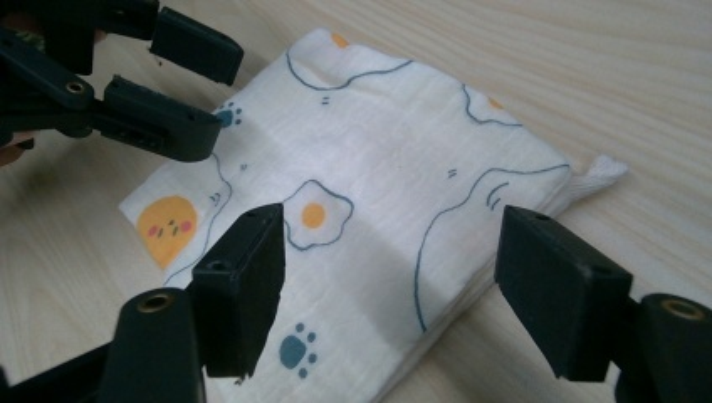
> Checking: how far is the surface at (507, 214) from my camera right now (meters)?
0.092 meters
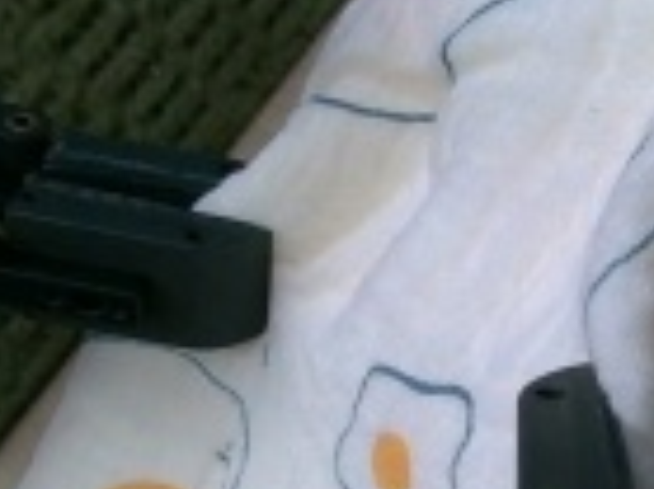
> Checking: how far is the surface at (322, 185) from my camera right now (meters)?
0.182 meters
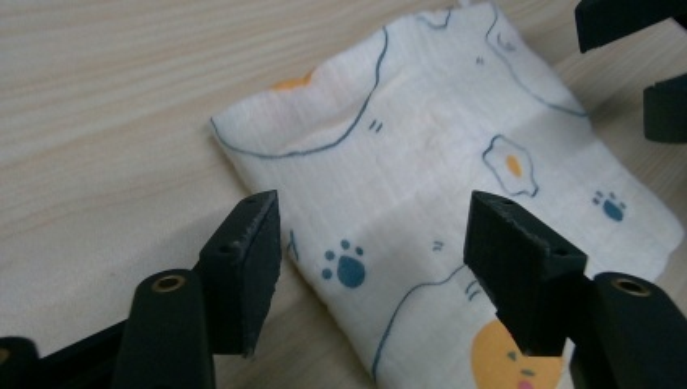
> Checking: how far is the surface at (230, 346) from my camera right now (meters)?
0.066 meters
